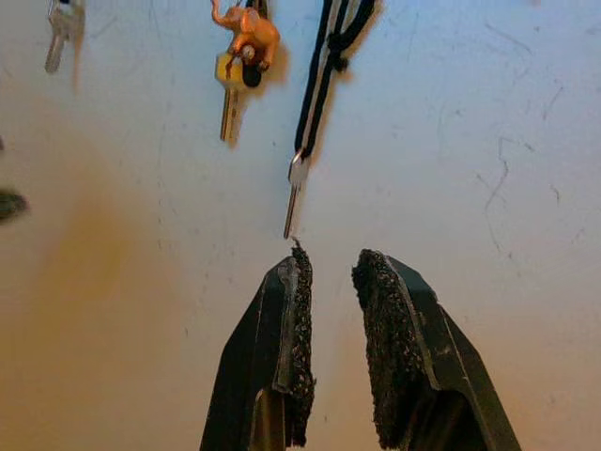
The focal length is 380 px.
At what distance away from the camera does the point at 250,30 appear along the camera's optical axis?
0.17 metres

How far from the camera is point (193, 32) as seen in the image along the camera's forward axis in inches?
7.77

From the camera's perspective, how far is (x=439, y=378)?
0.222 feet

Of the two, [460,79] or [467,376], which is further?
[460,79]

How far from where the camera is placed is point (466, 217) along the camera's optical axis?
0.561ft

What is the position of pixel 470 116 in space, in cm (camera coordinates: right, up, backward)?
(7.3, 4.4, -16.3)

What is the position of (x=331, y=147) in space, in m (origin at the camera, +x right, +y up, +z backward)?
(0.015, 0.035, -0.185)

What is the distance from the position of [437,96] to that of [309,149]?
0.06m

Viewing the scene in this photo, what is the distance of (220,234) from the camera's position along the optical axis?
219 mm

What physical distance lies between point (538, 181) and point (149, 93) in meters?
0.20

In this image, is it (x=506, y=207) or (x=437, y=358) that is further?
(x=506, y=207)

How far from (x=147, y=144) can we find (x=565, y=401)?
25.2 centimetres

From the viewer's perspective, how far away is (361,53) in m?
0.17

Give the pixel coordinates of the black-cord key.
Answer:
[294, 192]

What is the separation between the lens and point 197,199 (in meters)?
0.22

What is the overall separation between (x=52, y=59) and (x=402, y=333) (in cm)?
26.2

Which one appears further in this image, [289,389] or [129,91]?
[129,91]

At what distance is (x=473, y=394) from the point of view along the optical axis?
6.7 centimetres
